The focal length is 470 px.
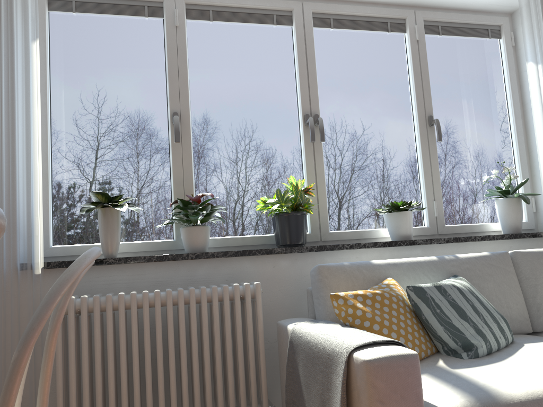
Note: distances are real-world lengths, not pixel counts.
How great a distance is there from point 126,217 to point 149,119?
0.55 meters

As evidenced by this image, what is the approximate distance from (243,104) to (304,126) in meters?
0.38

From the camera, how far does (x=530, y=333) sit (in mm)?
2310

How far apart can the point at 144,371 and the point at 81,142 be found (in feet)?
3.98

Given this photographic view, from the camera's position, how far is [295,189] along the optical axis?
2492 mm

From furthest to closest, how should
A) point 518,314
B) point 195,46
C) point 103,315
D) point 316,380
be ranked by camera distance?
point 195,46 > point 518,314 > point 103,315 > point 316,380

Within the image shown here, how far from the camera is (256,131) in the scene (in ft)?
8.89

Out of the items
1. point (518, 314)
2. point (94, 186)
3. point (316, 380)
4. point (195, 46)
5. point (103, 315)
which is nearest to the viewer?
point (316, 380)

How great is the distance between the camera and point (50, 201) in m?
2.37

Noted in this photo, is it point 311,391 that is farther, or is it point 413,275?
point 413,275

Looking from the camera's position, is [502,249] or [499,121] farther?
[499,121]

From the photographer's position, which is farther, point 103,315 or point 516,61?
point 516,61

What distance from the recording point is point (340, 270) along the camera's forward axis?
212 centimetres

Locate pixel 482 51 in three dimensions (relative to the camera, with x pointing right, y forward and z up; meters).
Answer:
(1.42, 3.17, 1.08)

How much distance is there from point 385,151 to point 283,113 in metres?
0.68

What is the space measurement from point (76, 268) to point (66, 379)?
1.45 meters

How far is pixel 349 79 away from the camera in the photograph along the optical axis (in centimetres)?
290

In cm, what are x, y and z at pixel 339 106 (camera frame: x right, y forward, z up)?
(41, 286, 64)

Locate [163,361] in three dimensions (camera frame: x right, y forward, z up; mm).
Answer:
(-459, 1989, -633)

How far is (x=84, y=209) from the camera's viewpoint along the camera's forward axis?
2279mm

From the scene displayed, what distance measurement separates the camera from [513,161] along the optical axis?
10.2 ft

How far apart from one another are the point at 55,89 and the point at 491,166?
2.67 metres

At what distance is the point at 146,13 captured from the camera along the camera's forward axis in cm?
262
